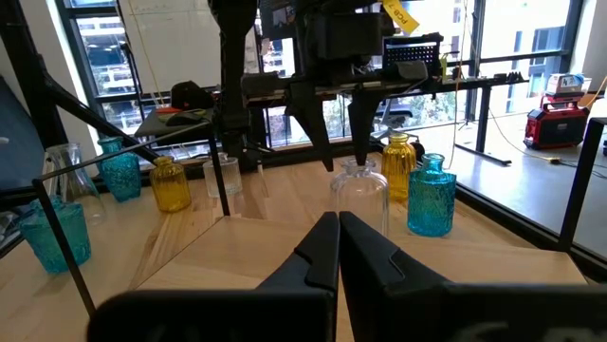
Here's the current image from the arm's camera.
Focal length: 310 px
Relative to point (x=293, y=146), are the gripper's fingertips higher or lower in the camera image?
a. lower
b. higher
a. lower
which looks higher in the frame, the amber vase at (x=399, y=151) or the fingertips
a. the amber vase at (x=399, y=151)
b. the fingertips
a. the amber vase at (x=399, y=151)
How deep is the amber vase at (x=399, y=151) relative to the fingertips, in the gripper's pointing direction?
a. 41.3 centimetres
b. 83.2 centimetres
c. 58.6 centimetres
a. 41.3 centimetres
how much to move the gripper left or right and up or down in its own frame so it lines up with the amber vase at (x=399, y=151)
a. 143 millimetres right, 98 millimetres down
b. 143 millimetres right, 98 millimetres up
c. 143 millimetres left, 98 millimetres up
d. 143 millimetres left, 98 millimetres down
a. 143 millimetres right, 98 millimetres down
